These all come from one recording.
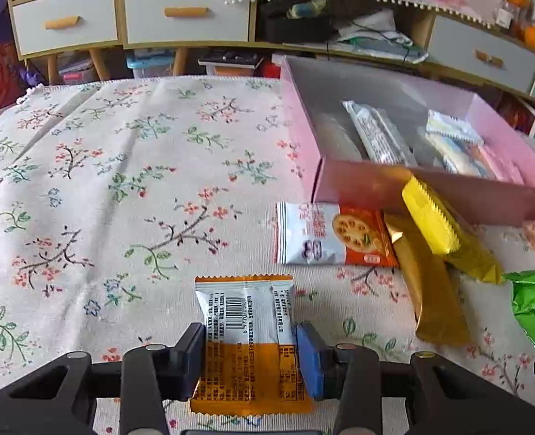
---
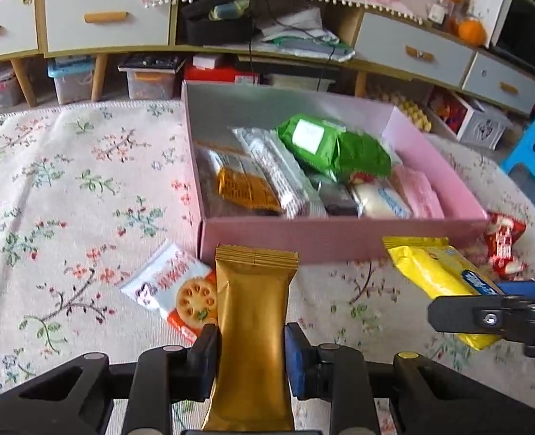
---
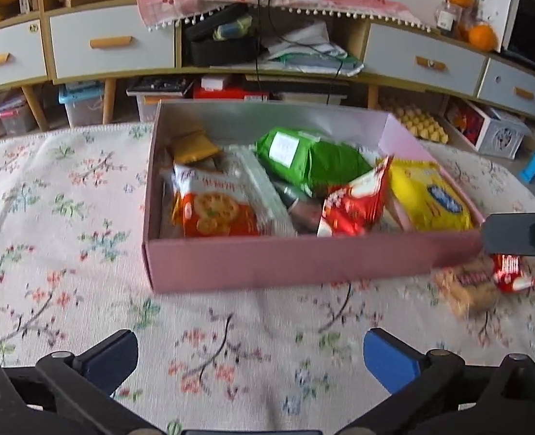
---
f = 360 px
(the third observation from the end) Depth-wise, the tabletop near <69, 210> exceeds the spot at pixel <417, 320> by 0.040 m.
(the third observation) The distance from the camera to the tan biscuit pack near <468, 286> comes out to 0.227 m.
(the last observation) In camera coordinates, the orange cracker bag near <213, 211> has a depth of 0.209 m.
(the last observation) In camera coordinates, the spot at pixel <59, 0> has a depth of 0.782 m.
